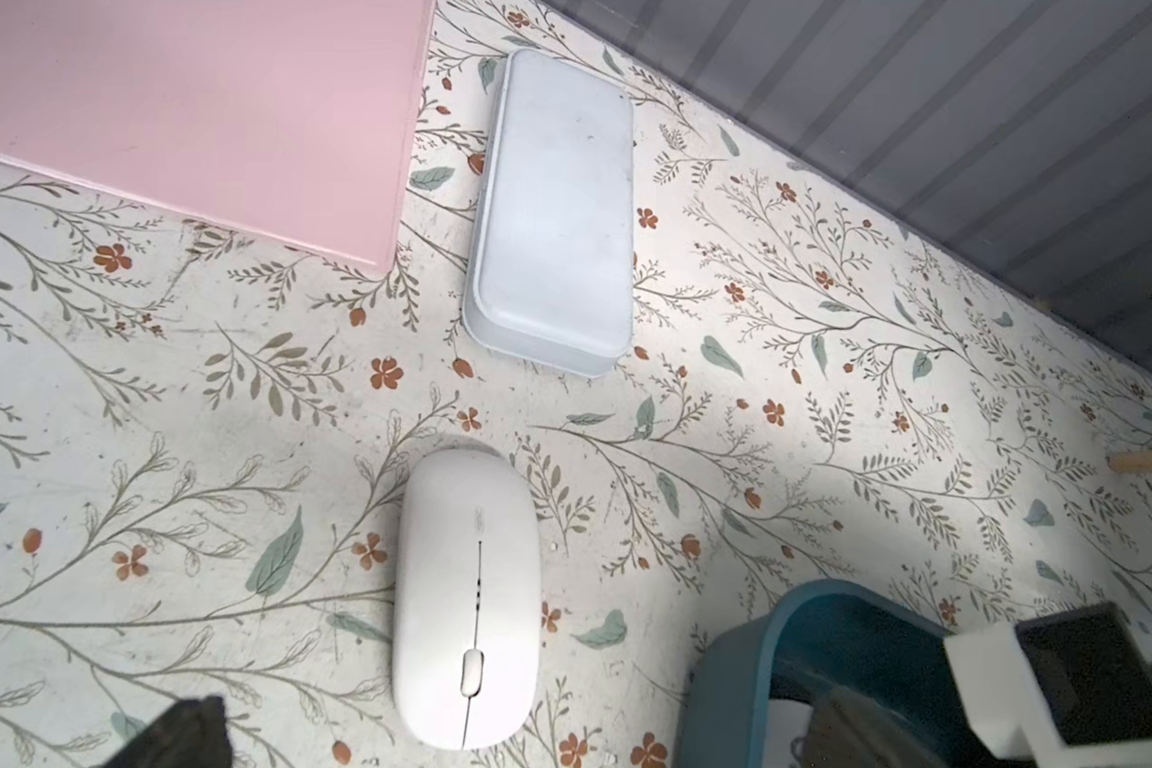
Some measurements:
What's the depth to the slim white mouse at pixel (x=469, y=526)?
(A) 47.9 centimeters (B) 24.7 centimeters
B
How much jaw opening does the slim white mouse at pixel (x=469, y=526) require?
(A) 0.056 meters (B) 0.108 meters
A
